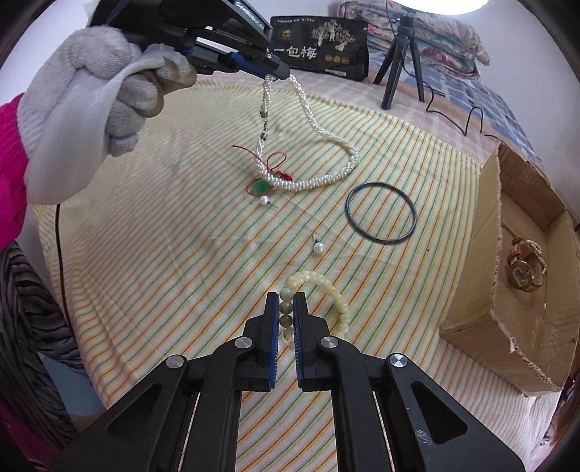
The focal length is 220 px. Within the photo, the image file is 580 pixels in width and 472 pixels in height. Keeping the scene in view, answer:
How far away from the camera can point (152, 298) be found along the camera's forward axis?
162 millimetres

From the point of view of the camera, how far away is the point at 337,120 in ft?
0.885

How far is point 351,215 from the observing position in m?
0.188

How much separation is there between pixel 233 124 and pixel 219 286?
8.99 inches

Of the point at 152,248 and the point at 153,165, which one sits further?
the point at 153,165

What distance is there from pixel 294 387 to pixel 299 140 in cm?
24.9

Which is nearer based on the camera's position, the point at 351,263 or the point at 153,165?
the point at 351,263

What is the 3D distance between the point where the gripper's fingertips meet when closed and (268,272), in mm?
44

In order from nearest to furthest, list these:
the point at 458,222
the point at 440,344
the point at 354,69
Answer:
the point at 440,344 < the point at 458,222 < the point at 354,69

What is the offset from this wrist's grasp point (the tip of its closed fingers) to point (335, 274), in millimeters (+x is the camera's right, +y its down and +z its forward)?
(37, -12, 35)

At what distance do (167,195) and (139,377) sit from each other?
0.185 m

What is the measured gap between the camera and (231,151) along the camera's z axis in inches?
9.64

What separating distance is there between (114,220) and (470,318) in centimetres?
34.6

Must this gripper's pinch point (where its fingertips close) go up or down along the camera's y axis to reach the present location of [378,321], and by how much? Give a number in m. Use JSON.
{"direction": "down", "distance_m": 0.021}

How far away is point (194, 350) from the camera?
141mm

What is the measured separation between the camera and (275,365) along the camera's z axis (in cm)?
7.3

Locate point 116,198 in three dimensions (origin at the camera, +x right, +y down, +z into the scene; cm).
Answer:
(-22.1, -5.7, 22.6)

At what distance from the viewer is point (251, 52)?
13.1cm

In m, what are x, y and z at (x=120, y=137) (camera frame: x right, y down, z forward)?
(-0.098, -0.062, 0.095)

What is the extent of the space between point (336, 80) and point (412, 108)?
0.532 feet

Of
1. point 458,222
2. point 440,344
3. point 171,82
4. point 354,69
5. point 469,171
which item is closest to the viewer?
point 171,82

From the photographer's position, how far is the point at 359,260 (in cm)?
16.8

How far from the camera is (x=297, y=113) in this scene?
282mm

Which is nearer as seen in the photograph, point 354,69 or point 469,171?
point 469,171

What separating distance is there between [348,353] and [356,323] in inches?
3.18

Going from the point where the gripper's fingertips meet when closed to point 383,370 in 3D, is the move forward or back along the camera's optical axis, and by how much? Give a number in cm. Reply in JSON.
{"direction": "back", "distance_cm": 6.4}

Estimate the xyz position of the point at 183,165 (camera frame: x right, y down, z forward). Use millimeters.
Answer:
(-123, -91, 239)
